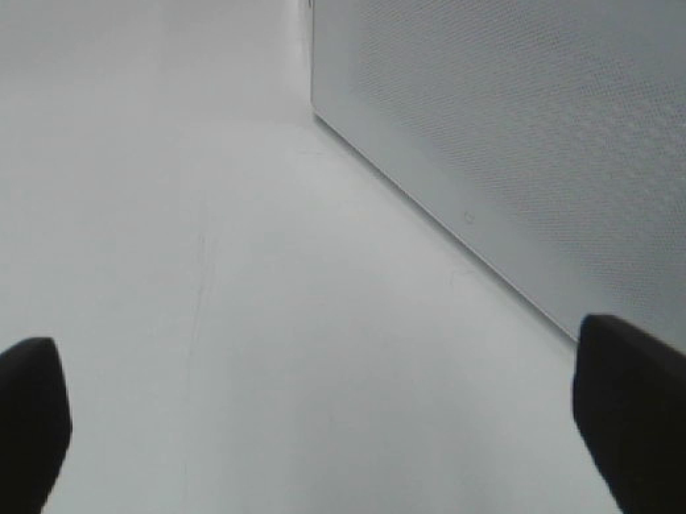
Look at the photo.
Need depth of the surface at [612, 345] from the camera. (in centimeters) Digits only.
11.0
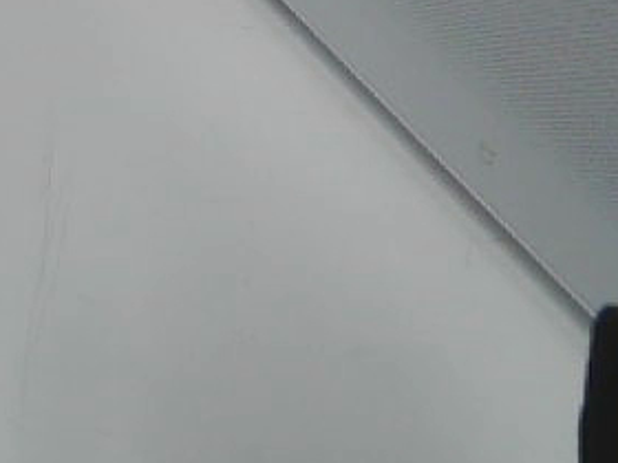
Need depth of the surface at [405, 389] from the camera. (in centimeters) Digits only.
41.1
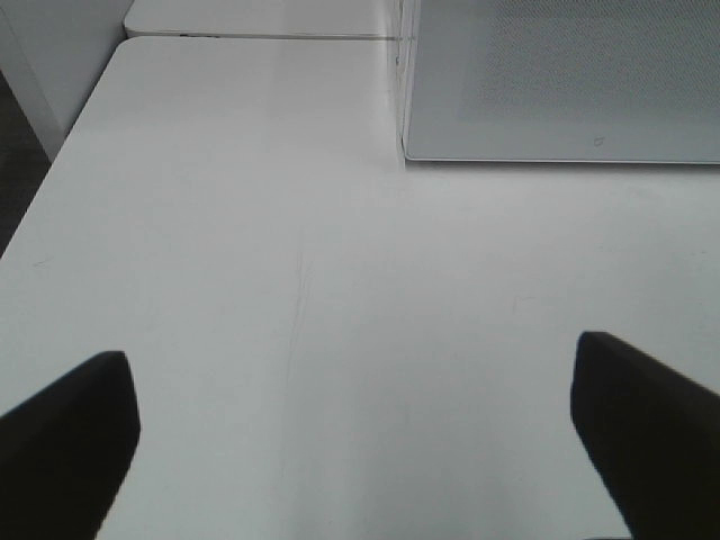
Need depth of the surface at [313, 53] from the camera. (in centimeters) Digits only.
67.2
